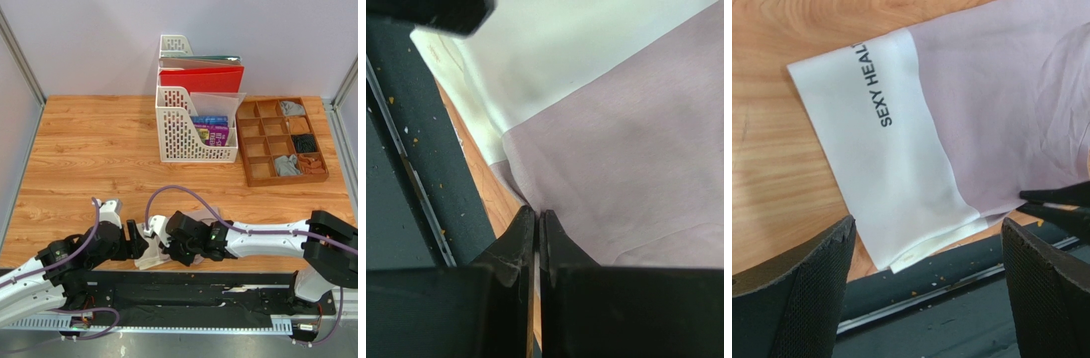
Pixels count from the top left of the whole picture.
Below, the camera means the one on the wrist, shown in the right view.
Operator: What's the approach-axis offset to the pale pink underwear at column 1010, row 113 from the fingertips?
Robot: ~125 mm.
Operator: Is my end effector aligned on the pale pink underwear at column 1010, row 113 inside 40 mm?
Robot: No.
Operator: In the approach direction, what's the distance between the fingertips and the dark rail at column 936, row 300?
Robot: ~9 mm.
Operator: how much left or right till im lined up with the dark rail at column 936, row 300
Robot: 6 mm right.
